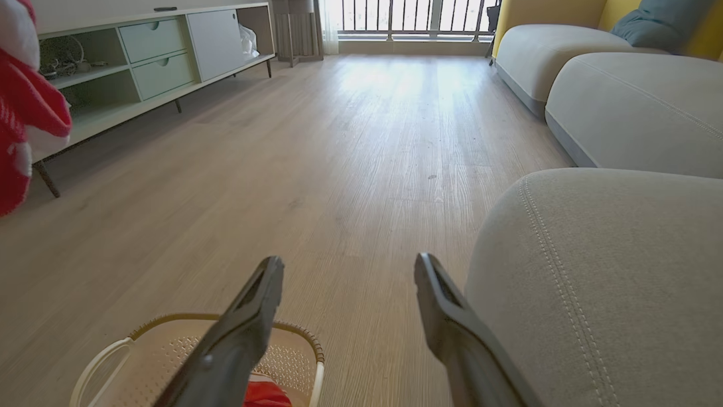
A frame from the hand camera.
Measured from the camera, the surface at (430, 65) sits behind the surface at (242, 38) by 0.69 m.
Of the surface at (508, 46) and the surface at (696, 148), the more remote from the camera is the surface at (508, 46).
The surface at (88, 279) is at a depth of 0.76 m.
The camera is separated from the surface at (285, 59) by 3.02 m.
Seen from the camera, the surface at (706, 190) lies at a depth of 0.37 m.
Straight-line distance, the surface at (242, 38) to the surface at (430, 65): 1.46 m.
